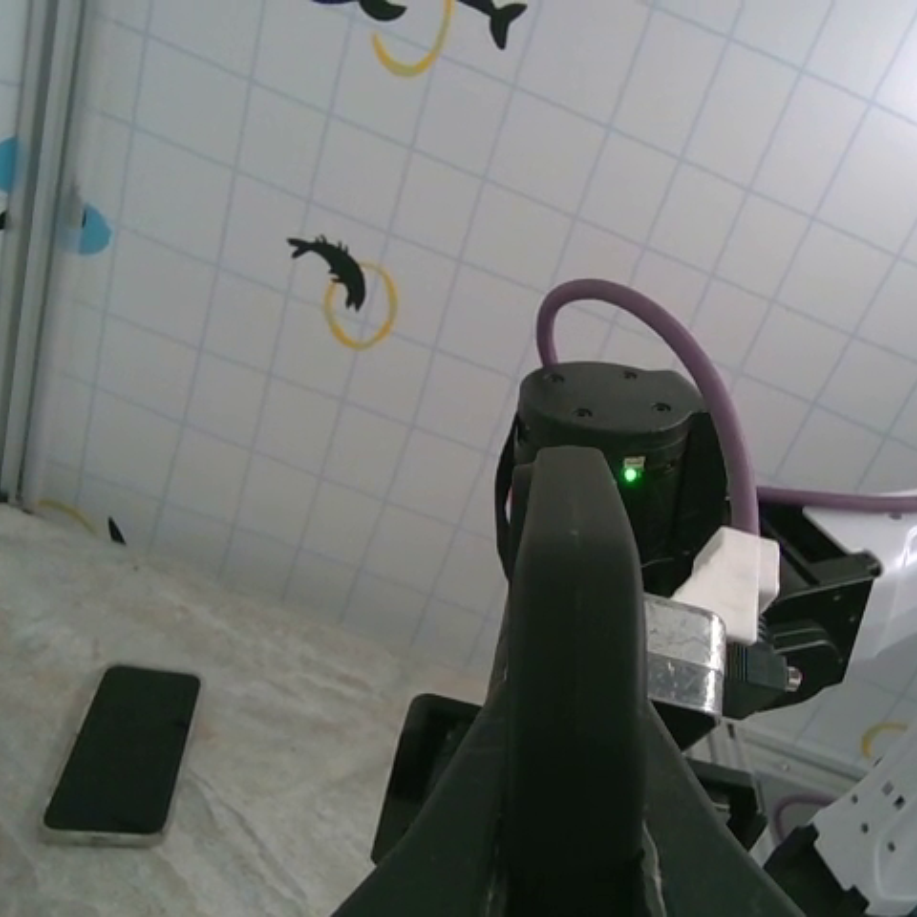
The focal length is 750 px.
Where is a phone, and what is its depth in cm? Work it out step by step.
Pixel: (119, 778)
Edge pixels: (73, 745), (180, 772)
Size in the image = √((180 − 73)² + (772 − 745)²) = 110 px
True size ≈ 7.3 cm
Depth = focal length × true size / size in the image = 750 × 7.3 / 110 = 49.8 cm
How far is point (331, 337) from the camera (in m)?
0.704
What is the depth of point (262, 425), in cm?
73.8
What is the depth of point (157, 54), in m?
0.621
